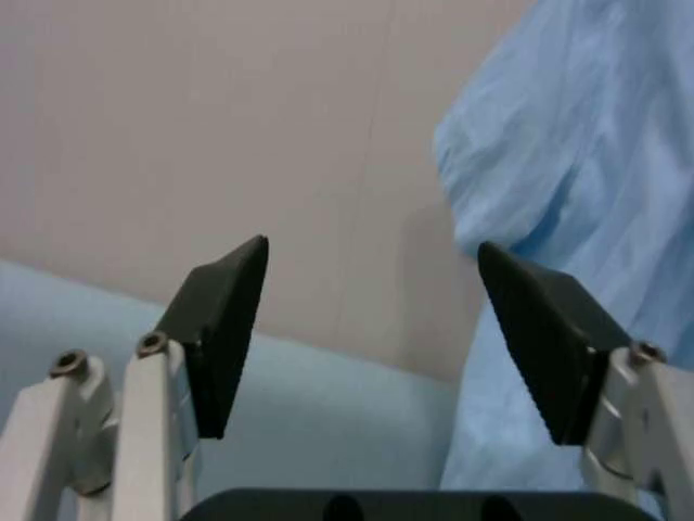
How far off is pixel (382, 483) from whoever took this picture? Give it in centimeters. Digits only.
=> 48.0
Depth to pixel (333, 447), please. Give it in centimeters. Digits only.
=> 48.1
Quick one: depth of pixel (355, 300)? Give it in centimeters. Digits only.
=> 56.0
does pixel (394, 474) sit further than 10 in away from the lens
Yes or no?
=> yes
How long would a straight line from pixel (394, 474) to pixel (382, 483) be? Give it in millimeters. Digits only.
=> 19
